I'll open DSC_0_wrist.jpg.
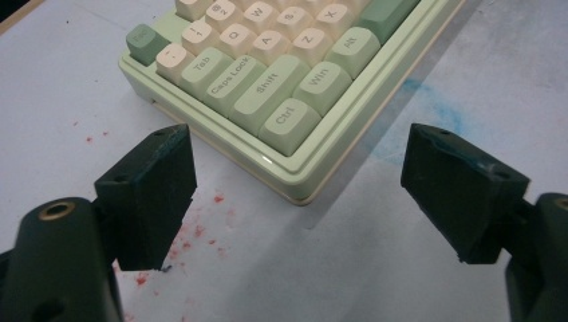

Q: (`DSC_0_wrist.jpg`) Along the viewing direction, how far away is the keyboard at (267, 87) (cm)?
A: The keyboard at (267, 87) sits about 12.8 cm away.
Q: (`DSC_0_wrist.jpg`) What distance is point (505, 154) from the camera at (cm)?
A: Approximately 11.9 cm.
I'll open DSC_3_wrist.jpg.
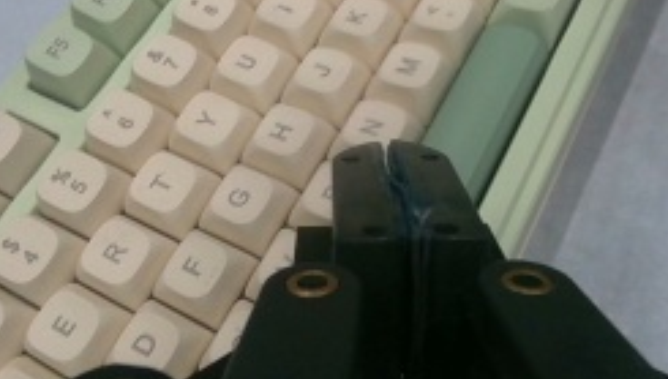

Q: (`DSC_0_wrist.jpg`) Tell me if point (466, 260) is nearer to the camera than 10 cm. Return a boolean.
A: True
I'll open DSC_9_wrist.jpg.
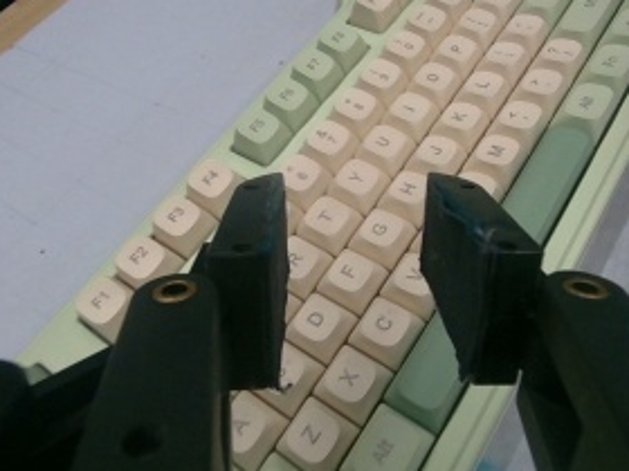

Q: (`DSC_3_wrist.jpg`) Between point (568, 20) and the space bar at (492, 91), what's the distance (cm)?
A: It's about 3.6 cm.
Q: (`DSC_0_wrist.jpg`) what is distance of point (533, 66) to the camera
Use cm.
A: It's about 13.4 cm away.
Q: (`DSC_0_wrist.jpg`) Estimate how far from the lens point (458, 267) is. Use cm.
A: Roughly 10.5 cm.
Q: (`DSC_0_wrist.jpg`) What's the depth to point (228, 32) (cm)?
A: It's 15.1 cm away.
